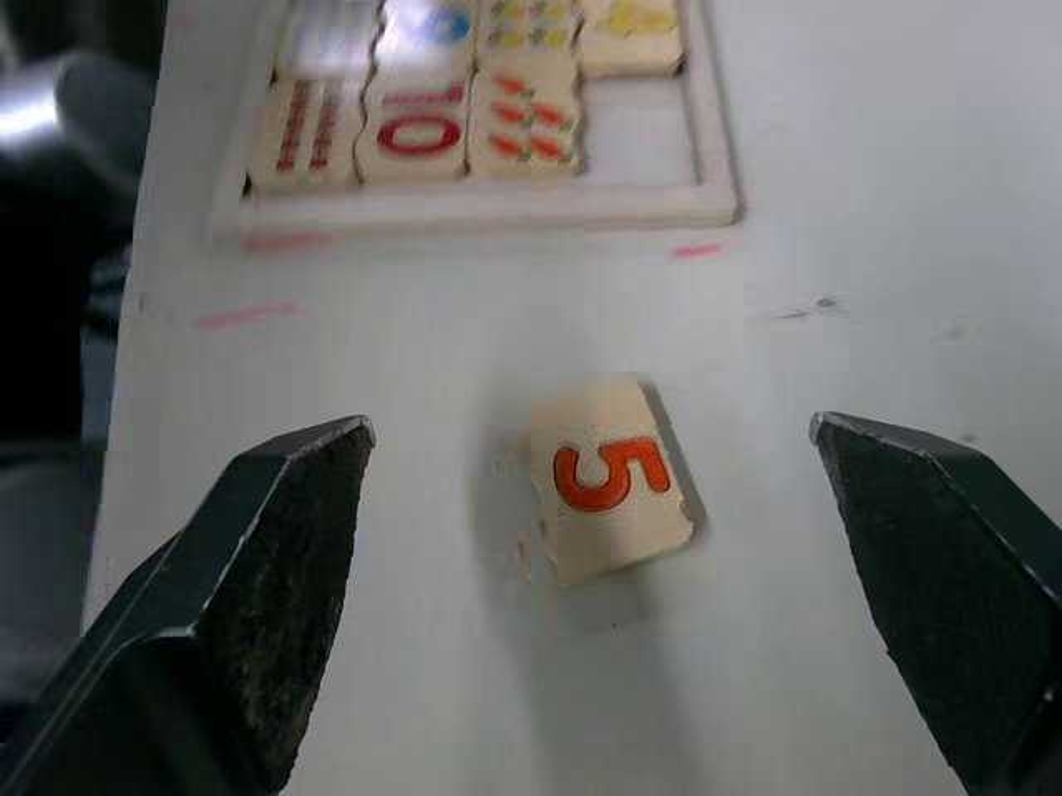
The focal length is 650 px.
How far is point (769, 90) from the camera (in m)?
0.17
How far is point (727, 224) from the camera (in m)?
0.15
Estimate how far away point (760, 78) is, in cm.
17.3
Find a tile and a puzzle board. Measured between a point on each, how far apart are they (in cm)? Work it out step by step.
Tile: pixel (311, 116), depth: about 16.9 cm
Puzzle board: pixel (370, 128), depth: about 16.6 cm
Difference in the image plane: about 1.7 cm
Depth difference = 16.9 - 16.6 = 0.3 cm
Straight-line distance = sqrt(difference in the image plane^2 + depth difference^2) = sqrt(1.7^2 + 0.3^2) = 1.7 cm
